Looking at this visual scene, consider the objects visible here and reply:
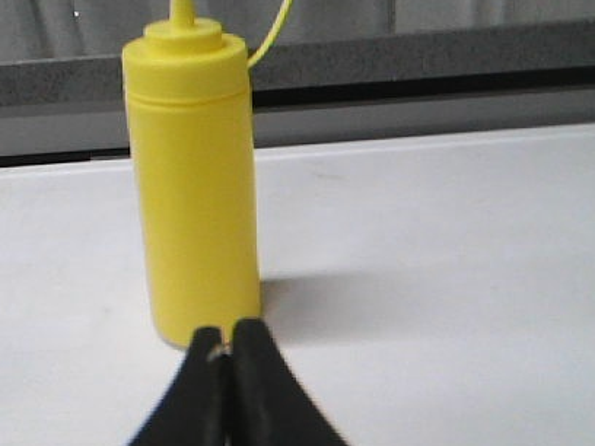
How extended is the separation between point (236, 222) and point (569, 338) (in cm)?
18.6

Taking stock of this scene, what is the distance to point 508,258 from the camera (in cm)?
46.6

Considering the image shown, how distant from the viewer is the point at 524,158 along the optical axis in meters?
0.58

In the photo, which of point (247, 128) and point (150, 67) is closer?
point (150, 67)

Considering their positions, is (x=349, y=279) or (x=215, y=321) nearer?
(x=215, y=321)

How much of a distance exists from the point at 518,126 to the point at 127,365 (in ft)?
1.36

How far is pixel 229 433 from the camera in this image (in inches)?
3.82

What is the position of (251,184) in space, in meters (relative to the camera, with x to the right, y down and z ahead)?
(-0.024, -0.020, 0.370)

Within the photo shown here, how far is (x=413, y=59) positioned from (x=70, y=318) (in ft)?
1.10

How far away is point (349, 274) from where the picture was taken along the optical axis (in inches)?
17.93

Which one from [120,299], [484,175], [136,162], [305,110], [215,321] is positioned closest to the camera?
[136,162]

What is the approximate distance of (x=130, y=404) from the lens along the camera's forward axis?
363 mm

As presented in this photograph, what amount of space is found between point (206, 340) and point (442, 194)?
45.3cm

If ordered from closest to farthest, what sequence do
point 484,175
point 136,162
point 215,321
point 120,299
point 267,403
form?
point 267,403 → point 136,162 → point 215,321 → point 120,299 → point 484,175

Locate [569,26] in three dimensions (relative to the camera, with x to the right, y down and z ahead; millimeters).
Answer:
(211, -154, 581)

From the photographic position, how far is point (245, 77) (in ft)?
1.10

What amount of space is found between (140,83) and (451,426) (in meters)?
0.21

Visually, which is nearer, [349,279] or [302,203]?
[349,279]

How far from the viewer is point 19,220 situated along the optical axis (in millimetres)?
530

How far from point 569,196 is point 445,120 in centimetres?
13.4

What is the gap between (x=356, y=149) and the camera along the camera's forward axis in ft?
2.02

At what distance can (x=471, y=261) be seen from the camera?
0.47 m

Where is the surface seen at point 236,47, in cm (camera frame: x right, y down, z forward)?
(-2.8, -8.1, 32.6)
